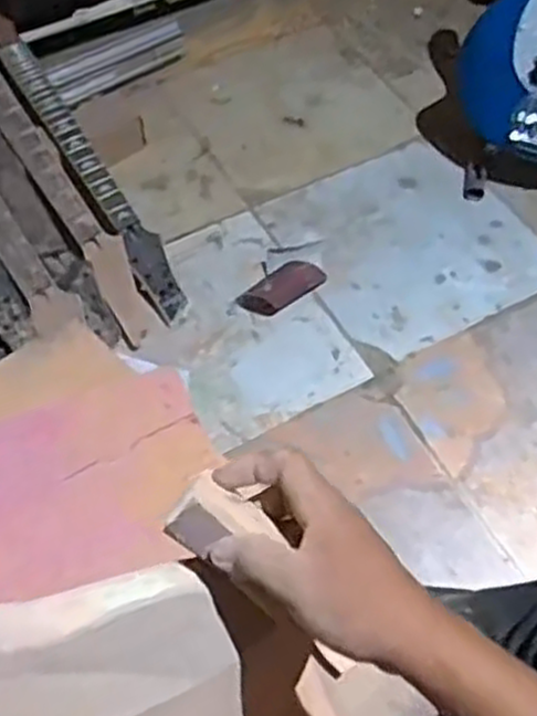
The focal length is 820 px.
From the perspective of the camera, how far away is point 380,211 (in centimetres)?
142.6

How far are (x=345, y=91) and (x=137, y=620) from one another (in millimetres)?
1360

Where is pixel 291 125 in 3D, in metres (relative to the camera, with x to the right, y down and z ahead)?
(0.042, -0.437, 1.546)

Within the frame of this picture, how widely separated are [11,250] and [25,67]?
17.80 inches

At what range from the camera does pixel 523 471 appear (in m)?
1.180

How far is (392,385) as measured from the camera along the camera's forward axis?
1.249 m

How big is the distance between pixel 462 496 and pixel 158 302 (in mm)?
542

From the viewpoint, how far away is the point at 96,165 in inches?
53.97

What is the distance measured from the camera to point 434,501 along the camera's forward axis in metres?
1.153

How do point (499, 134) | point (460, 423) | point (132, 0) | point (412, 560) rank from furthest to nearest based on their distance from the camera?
point (132, 0), point (499, 134), point (460, 423), point (412, 560)

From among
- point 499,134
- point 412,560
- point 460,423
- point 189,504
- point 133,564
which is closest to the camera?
point 189,504

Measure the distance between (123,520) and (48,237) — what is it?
0.703m

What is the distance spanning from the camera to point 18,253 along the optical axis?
4.171 ft

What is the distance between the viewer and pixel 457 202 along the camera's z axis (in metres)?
1.432

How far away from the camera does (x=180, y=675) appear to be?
0.443 meters

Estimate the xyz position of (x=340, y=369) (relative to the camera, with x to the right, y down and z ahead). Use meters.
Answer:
(0.110, 0.018, 1.258)

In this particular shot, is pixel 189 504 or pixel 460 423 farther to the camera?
pixel 460 423

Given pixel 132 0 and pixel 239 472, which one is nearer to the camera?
pixel 239 472

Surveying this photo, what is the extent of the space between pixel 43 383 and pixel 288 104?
1.001 m

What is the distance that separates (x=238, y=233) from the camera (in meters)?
1.381

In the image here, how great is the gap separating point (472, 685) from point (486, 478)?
0.814 meters

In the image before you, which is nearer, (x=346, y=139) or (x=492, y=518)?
(x=492, y=518)

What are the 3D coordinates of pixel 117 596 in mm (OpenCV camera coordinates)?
(-78, 123, 425)
